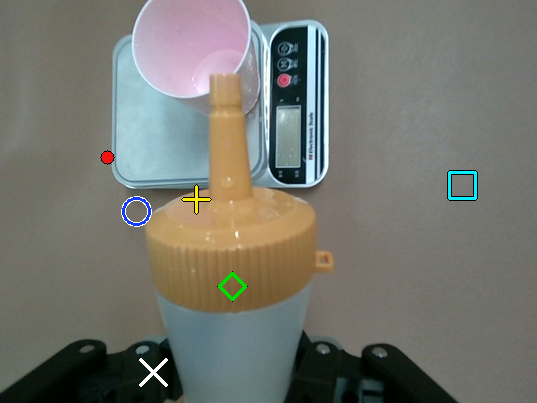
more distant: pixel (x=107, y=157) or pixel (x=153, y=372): Pixel (x=107, y=157)
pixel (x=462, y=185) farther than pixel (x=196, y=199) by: 6.9 inches
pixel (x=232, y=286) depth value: 3.1 inches
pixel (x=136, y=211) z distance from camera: 13.2 inches
